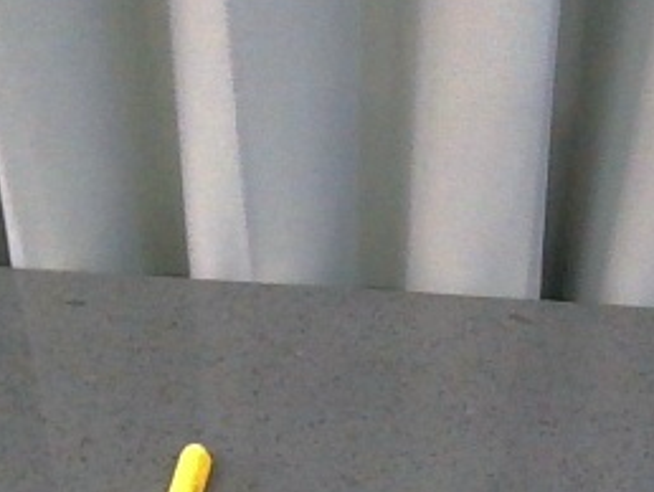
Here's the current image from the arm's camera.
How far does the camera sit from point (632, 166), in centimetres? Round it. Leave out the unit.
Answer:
62
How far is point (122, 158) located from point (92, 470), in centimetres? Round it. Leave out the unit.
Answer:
24
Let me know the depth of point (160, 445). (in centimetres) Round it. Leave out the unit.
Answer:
52
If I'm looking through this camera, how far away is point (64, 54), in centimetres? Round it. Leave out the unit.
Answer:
62
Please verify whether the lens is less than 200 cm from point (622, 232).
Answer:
yes
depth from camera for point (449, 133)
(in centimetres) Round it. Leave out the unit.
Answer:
62
